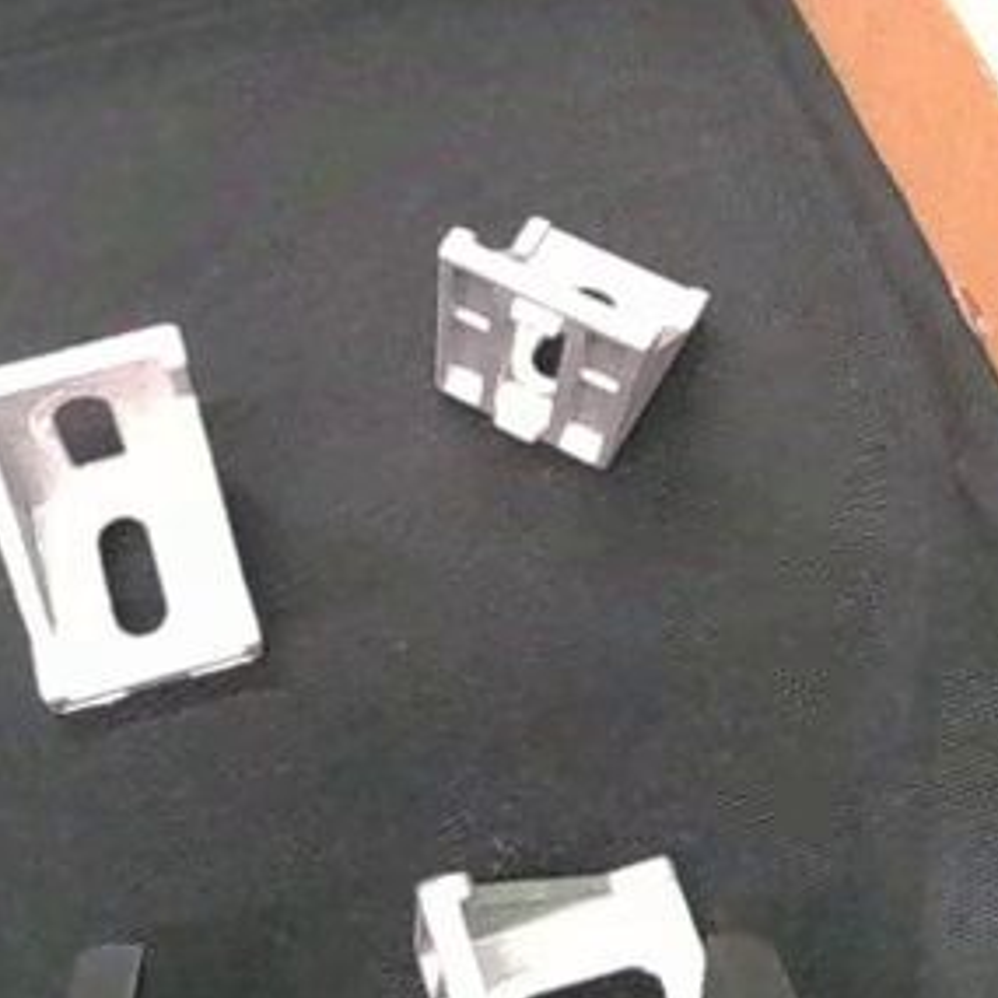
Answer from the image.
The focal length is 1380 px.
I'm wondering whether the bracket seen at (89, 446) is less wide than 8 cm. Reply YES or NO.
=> YES
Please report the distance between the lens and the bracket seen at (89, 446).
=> 23.1 cm
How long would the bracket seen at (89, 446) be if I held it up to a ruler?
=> 5.4 cm
